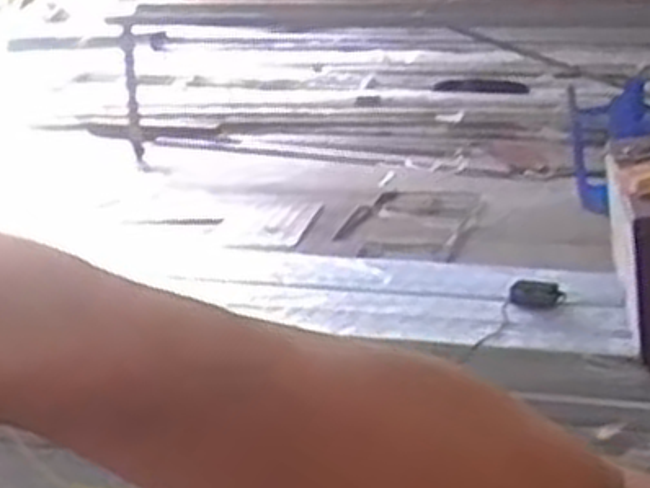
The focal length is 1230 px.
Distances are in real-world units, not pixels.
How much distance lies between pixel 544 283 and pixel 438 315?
17.3cm

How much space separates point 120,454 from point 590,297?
63.88 inches

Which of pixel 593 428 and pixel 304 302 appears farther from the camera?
pixel 304 302

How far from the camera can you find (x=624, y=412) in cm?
164.9

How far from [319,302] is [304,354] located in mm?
1539

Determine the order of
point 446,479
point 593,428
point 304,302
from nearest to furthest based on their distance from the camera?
point 446,479, point 593,428, point 304,302

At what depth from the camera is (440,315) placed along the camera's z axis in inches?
71.50

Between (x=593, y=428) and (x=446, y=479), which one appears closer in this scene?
(x=446, y=479)

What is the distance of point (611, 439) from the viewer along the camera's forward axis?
1640 millimetres

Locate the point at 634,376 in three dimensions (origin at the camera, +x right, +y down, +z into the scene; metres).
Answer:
(0.413, 0.176, 1.638)

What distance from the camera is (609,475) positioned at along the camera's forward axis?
375 mm

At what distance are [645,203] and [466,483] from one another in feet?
4.205

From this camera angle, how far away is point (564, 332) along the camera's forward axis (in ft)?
5.653

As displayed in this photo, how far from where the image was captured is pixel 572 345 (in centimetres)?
169.3

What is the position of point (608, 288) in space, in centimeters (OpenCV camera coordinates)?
(43.5, 6.8, 188.8)

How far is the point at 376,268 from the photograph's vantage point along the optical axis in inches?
78.82

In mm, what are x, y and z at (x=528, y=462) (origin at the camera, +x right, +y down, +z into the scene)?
(59, 64, 357)

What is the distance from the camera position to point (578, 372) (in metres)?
1.658

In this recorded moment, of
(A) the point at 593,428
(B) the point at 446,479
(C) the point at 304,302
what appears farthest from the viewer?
(C) the point at 304,302

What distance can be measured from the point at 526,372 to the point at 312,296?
370 mm

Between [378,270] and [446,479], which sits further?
[378,270]

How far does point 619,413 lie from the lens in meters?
1.649

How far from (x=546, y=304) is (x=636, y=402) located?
0.227m
